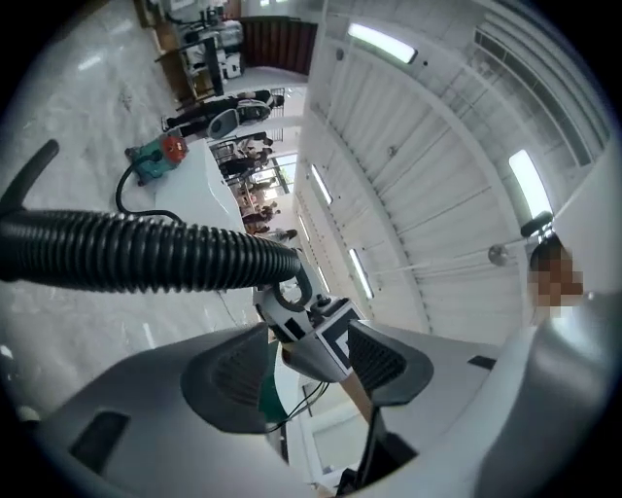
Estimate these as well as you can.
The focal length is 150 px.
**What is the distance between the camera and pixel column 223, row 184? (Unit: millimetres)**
1844 mm

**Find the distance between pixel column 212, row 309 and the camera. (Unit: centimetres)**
149.4 cm

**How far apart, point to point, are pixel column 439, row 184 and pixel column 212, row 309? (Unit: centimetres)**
308.8 cm

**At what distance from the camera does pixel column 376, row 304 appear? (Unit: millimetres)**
3596 mm

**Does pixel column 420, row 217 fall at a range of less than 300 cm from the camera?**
Yes

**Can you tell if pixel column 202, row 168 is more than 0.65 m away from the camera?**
Yes

